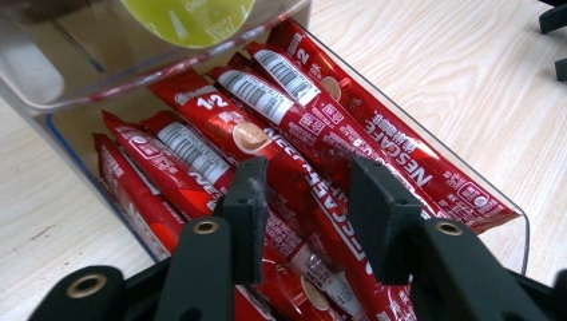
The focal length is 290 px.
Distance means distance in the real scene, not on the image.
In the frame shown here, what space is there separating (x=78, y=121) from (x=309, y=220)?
0.09 metres

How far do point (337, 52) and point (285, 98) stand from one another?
184mm

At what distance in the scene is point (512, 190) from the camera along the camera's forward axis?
206mm

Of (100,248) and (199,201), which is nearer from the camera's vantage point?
(199,201)

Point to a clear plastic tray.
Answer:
(515, 222)

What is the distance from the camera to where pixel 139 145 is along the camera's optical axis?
0.11 meters

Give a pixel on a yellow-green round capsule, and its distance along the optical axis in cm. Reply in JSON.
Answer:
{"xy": [190, 20], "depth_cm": 9.1}

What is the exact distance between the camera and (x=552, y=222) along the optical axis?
0.19 metres

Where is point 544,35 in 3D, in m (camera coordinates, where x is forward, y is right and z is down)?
(0.336, 0.304, -0.146)

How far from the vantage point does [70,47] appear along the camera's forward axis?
0.280 feet

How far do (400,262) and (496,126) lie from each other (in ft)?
0.77

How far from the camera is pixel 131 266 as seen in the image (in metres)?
0.16

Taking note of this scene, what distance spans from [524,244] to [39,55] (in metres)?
0.26

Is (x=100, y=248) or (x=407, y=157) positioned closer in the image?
(x=407, y=157)

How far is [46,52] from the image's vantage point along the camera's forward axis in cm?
8.2

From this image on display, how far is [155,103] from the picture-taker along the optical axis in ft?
0.42

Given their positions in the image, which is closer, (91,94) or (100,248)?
(91,94)

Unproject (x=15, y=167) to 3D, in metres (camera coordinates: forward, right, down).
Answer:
(0.185, -0.172, 0.005)

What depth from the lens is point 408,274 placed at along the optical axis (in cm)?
7.2
